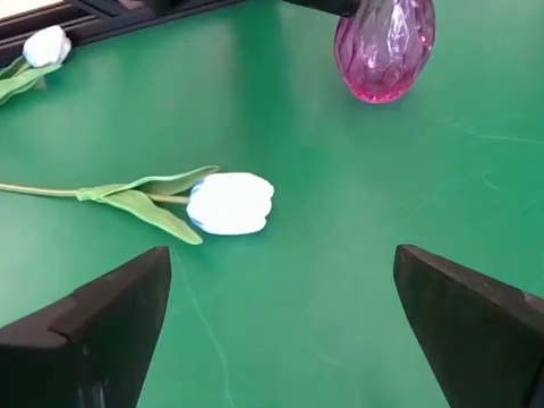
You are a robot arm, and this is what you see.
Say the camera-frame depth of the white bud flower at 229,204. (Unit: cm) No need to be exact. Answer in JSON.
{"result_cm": 21}
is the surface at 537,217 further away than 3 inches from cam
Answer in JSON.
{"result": true}
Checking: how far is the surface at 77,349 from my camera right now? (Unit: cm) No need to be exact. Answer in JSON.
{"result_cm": 6}
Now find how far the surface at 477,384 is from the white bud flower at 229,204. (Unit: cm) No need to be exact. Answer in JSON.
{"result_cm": 15}
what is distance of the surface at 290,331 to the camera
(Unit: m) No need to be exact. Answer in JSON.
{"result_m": 0.19}
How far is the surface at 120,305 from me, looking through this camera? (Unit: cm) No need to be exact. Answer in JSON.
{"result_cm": 7}
